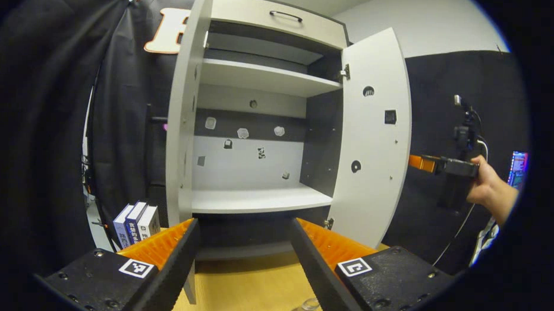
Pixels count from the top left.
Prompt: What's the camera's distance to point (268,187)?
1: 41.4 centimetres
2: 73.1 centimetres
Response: 2

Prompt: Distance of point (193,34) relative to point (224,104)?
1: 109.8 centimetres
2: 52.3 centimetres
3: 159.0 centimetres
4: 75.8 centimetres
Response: 2

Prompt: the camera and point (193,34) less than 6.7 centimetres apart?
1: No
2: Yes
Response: 1

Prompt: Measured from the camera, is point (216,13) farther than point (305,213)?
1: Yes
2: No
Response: 2

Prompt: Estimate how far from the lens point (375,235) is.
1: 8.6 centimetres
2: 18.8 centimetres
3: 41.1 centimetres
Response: 3

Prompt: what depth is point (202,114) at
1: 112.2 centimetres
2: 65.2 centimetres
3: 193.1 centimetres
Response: 2

